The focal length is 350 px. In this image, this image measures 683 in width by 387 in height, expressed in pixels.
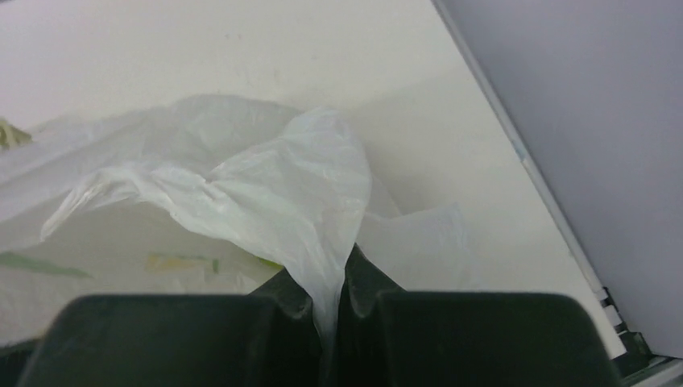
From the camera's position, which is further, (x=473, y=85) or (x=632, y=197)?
(x=473, y=85)

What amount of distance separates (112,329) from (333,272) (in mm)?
69

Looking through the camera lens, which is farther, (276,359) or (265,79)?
(265,79)

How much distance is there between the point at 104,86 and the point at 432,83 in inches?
16.65

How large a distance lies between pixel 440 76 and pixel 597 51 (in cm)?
16.8

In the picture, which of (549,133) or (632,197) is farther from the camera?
(549,133)

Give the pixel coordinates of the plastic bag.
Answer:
[266, 185]

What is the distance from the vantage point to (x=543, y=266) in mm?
392

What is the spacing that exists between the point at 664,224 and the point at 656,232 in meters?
0.014

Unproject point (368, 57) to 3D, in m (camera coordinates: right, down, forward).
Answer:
(0.039, -0.176, 0.455)

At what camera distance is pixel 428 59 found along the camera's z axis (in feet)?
1.490

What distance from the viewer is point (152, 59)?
17.92 inches

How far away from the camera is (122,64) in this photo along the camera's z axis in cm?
45.3

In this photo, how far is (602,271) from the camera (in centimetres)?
40.1

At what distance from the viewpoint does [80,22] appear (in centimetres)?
46.9

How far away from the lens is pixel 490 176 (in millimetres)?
416

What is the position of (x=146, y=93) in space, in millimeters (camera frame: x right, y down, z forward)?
(-245, -127, 443)

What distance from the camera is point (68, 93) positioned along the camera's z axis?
443 millimetres
